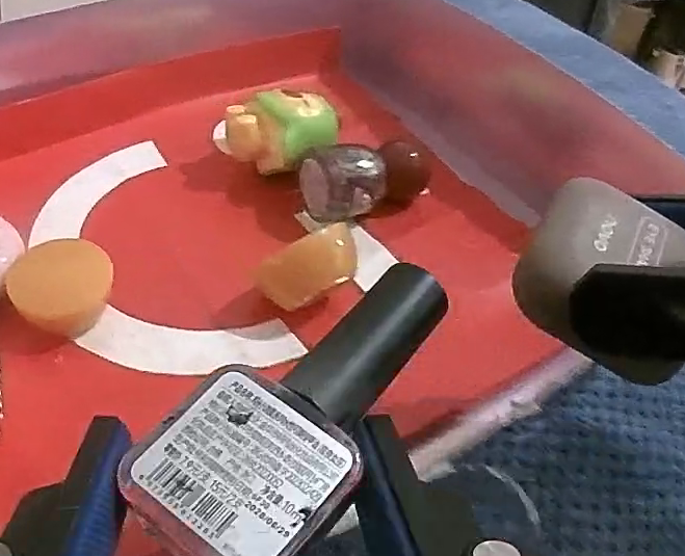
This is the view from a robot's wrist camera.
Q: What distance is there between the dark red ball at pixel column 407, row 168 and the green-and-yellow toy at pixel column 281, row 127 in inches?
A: 2.2
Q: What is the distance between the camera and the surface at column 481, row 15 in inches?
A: 19.2
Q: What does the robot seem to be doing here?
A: Picking up or moving a small bottle
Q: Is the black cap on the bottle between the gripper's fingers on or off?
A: On
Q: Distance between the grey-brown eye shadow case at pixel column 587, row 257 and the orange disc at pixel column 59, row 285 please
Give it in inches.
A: 6.3
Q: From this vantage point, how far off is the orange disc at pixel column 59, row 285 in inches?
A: 7.8
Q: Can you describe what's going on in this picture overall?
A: A gripper's dark fingers are on either side of a square bottle with a black cap and a printed label, near the edge of a red-lined tray. Inside the tray are a white curved marking, a green and orange figure, a couple of orange pieces and a shiny purple-grey object beside a dark red one. To the right, a grey-brown case is next to another black piece, and a blue textured cloth lies beneath.
